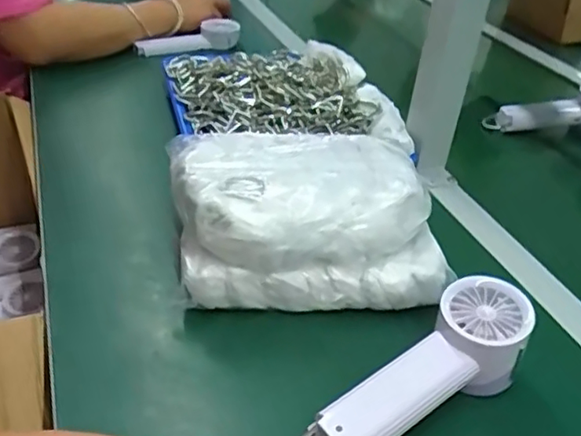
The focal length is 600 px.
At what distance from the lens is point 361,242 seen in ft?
1.506

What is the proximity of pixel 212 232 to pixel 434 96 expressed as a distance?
323 millimetres

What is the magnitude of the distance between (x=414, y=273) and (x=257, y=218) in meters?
0.135

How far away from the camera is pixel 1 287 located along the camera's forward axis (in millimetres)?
806

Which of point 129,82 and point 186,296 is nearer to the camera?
point 186,296

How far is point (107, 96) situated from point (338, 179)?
0.450m

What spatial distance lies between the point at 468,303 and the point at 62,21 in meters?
0.650

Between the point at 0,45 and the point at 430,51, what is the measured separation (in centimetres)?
60.9

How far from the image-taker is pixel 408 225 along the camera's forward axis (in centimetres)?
48.0

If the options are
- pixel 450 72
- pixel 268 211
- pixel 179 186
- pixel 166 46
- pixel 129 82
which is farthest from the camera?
pixel 166 46

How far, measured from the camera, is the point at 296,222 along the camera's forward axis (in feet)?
1.447

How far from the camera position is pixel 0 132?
811 millimetres

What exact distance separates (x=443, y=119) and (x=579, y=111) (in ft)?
0.884

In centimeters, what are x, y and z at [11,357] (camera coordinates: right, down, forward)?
(-21.9, 11.0, 47.1)

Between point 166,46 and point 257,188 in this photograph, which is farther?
point 166,46

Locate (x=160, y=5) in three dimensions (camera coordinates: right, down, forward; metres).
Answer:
(-0.191, -0.313, 0.884)

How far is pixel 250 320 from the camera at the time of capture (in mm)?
481

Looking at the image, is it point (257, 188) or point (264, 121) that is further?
point (264, 121)

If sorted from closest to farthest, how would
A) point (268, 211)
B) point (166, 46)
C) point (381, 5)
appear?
point (268, 211)
point (166, 46)
point (381, 5)

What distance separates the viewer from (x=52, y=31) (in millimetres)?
818

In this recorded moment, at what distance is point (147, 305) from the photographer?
1.566 feet

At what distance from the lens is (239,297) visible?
1.523ft

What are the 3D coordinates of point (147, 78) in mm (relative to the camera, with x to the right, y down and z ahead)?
(-200, -195, 843)
